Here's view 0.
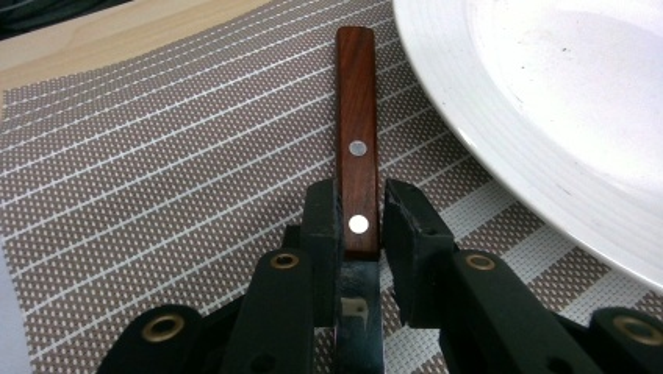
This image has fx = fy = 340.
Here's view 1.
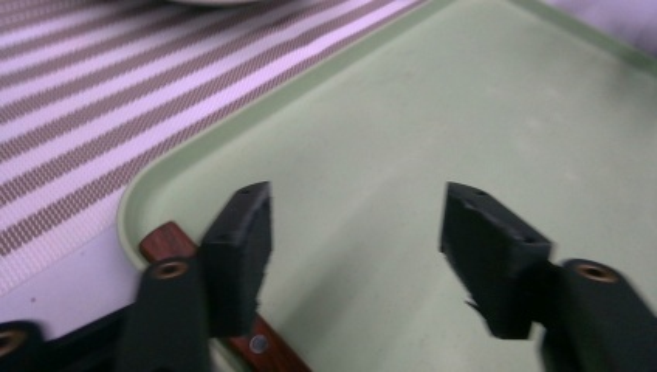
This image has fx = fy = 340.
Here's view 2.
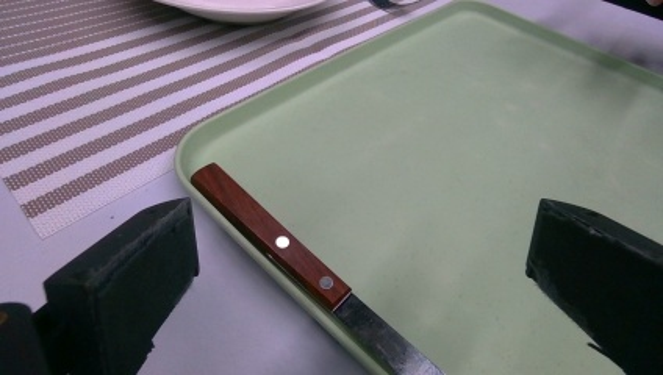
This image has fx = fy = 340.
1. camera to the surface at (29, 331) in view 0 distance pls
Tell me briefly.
Depth: 9.7 centimeters.
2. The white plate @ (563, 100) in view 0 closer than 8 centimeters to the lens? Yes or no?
No
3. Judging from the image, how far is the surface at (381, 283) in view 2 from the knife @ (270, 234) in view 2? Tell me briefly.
They're about 5.7 centimeters apart.
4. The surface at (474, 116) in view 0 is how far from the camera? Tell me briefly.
Looks like 9.3 centimeters.
